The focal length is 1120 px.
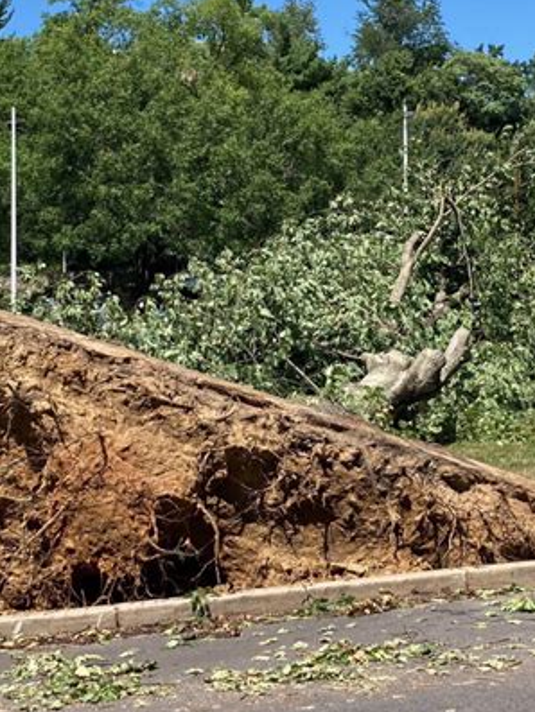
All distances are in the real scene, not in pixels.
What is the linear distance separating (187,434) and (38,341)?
1163 mm

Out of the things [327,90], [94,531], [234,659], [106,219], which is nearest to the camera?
[234,659]

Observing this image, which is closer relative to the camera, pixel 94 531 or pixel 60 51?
pixel 94 531

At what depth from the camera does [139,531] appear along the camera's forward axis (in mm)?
6693

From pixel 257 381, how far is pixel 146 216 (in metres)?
15.3

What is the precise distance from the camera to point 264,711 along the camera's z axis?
4.83 meters

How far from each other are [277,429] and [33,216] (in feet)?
73.2

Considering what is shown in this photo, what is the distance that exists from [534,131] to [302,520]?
46.5 feet

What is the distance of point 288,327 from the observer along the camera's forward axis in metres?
13.7

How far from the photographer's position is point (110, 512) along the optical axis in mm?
6687

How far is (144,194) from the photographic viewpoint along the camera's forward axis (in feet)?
89.1

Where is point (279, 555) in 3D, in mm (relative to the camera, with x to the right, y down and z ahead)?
(71, 1219, 6947)

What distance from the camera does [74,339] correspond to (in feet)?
23.9

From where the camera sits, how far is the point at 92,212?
89.6 feet

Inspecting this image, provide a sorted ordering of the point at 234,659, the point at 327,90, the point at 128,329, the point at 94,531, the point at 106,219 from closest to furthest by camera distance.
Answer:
the point at 234,659 < the point at 94,531 < the point at 128,329 < the point at 106,219 < the point at 327,90

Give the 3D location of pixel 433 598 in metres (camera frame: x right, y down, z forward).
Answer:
(0.97, 1.42, 6.67)

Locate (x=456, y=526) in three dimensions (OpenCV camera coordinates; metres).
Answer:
(1.20, 1.08, 7.18)

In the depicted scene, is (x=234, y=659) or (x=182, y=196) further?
(x=182, y=196)

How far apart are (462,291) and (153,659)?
1060 cm

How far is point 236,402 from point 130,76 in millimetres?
23754

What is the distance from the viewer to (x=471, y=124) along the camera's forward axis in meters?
61.8

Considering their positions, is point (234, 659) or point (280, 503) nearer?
point (234, 659)

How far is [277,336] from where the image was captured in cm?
1365
